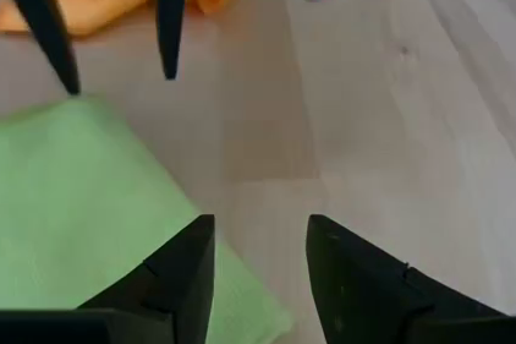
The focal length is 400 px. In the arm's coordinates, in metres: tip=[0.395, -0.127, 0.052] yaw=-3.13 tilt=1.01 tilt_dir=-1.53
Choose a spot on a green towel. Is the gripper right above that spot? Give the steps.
Green towel: at (32, 206)
Going straight down, the gripper lands at: (259, 298)
Gap right in the picture ≈ -0.099 m
Gap up in the picture ≈ 0.041 m
Picture right, in the arm's axes = (cos(yaw), sin(yaw)) = (cos(-3.13), sin(-3.13)) = (-1.000, -0.012)
Picture up, in the arm's axes = (-sin(yaw), cos(yaw)) = (0.012, -1.000)
Move = gap right × picture right + gap up × picture up = -0.099 × (-1.000, -0.012) + 0.041 × (0.012, -1.000) = (0.099, -0.040) m
Target = tip + move = (0.395, -0.127) + (0.099, -0.040) = (0.494, -0.167) m
Length of the move = √(0.099² + (-0.040)²) = 0.107 m
Lined up (within 0.02 m)? 0.107 ≥ 0.02, so no
